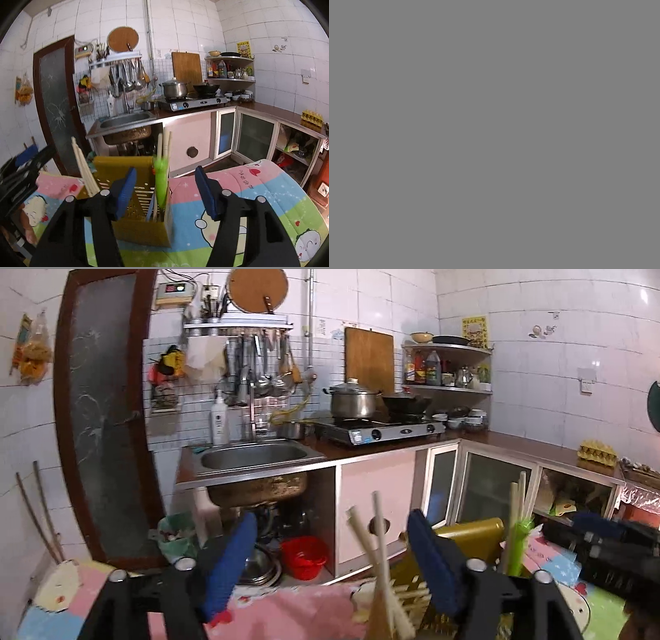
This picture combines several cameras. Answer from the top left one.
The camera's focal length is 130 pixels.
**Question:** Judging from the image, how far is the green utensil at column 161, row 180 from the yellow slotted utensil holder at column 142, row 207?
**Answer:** 0.3ft

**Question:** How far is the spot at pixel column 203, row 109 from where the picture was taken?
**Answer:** 3.8ft

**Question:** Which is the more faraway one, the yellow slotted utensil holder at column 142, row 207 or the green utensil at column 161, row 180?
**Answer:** the yellow slotted utensil holder

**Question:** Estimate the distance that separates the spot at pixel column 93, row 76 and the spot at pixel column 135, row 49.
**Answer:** 1.9ft

